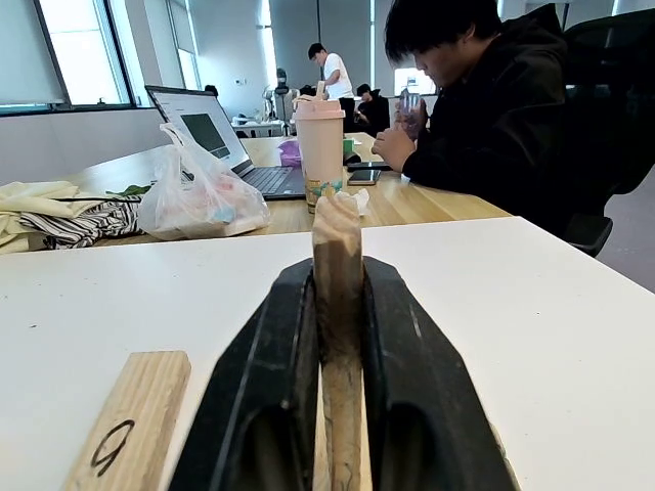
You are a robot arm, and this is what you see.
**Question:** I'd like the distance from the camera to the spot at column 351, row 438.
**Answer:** 3.9 inches

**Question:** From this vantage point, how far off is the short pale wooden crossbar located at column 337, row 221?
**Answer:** 3.0 inches

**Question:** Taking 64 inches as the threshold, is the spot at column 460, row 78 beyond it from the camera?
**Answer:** No

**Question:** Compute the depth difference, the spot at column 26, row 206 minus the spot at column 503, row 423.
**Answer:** 9.9 inches

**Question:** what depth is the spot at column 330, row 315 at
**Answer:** 3.2 inches

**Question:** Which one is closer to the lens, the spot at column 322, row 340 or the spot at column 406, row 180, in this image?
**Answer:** The spot at column 322, row 340

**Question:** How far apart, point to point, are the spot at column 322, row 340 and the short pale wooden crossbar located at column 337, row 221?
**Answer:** 1.3 inches

